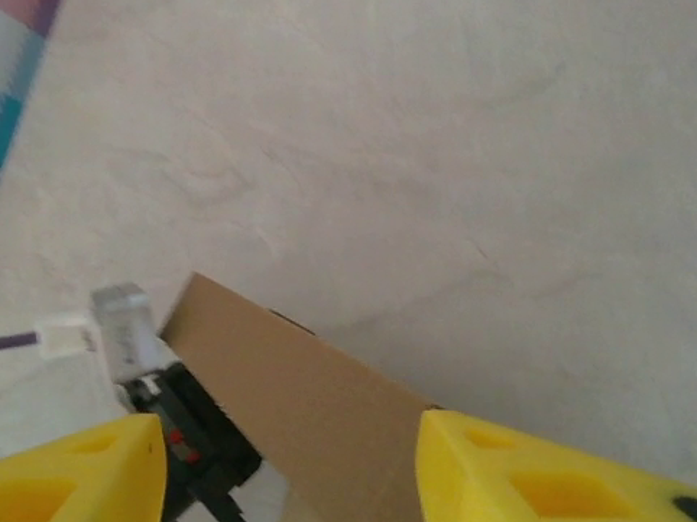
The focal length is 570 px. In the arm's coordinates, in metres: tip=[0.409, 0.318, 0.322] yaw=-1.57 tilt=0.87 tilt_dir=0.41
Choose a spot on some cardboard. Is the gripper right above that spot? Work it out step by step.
Cardboard: at (330, 421)
Going straight down, the gripper lands at: (393, 432)
Offset right in the image ≈ -0.022 m
Offset up in the image ≈ 0.003 m
Image right, in the arm's axes = (cos(yaw), sin(yaw)) = (cos(-1.57), sin(-1.57)) = (0.001, -1.000)
Image up, in the arm's axes = (-sin(yaw), cos(yaw)) = (1.000, 0.001)
Move = offset right · image right + offset up · image up = -0.022 · (0.001, -1.000) + 0.003 · (1.000, 0.001) = (0.003, 0.022) m
New position = tip + move = (0.409, 0.318) + (0.003, 0.022) = (0.412, 0.340) m
Length of the move = √(0.003² + 0.022²) = 0.022 m
Lined up (within 0.02 m)? 0.022 ≥ 0.02, so no
